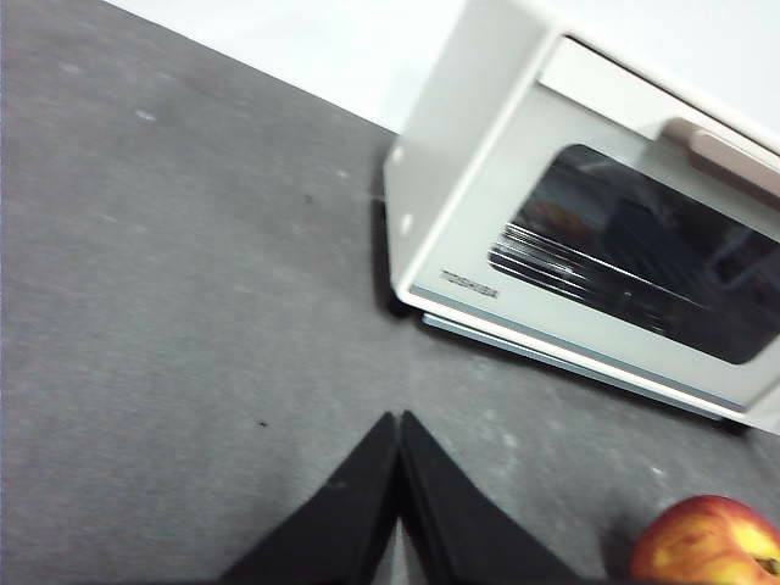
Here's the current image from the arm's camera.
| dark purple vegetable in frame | nope |
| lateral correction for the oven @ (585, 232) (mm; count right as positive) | 110 |
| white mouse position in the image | white mouse not found |
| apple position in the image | (708, 551) |
